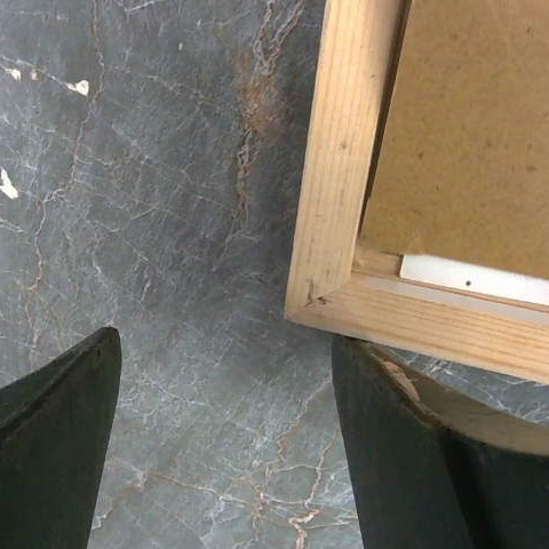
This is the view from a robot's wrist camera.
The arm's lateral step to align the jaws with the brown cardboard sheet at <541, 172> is 6.9cm right.
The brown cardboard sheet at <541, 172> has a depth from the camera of 10.6cm.
